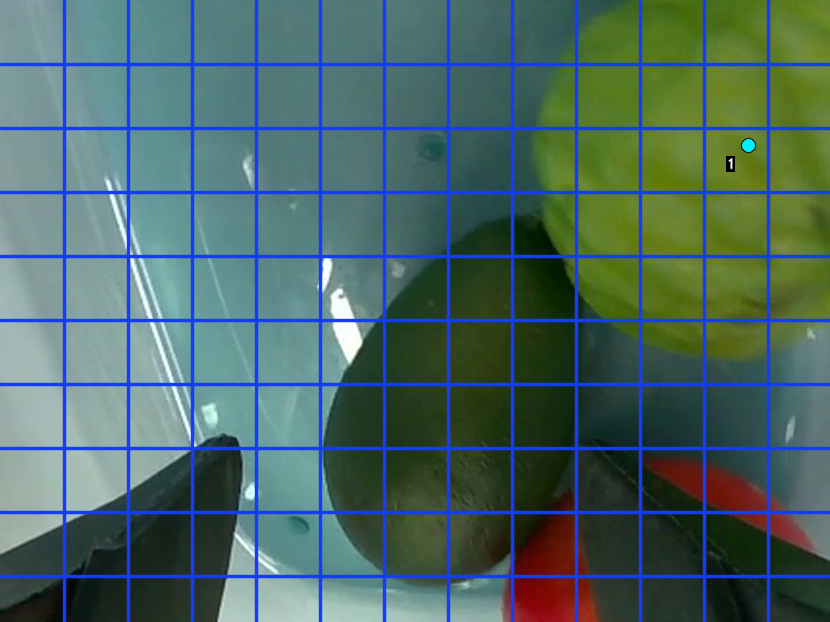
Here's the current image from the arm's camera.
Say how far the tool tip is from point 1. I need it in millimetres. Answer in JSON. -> {"value_mm": 82}
